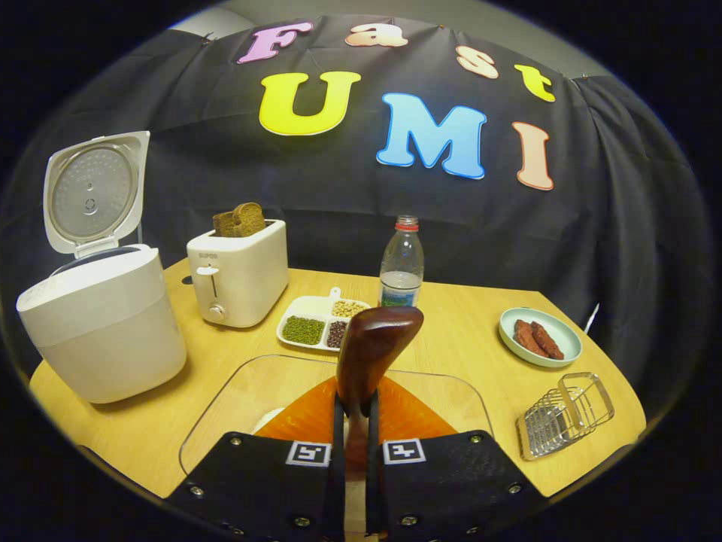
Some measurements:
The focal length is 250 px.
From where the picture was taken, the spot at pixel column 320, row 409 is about ten centimetres away.
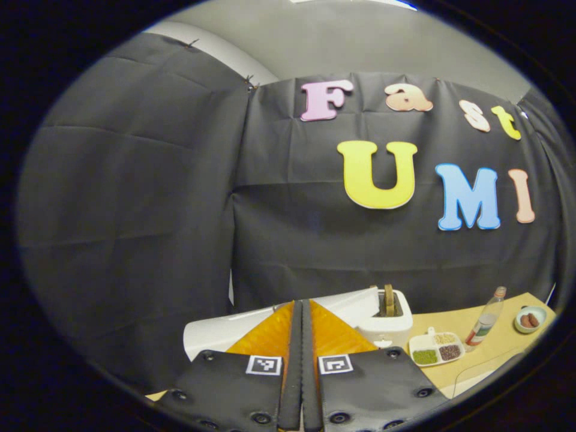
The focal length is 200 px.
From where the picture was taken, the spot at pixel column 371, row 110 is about seventy-four centimetres away.
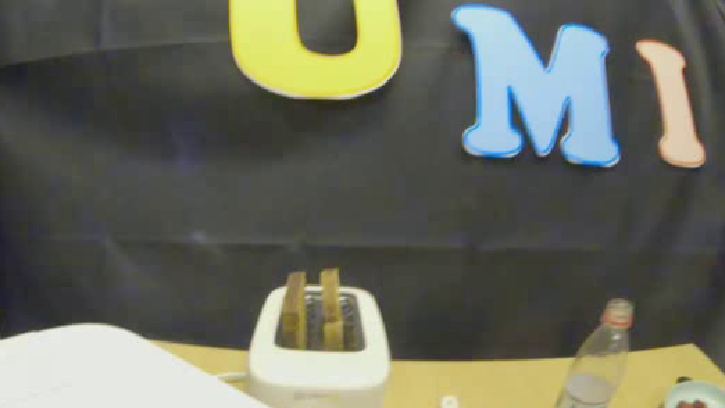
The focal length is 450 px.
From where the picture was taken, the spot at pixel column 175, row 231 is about fifty-nine centimetres away.
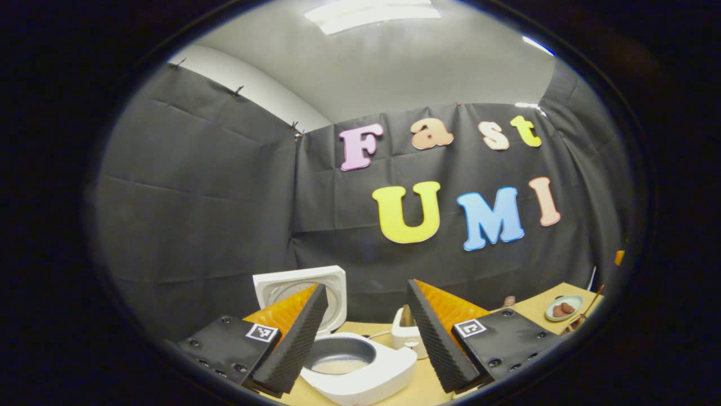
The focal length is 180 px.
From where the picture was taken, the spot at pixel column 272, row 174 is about one hundred three centimetres away.
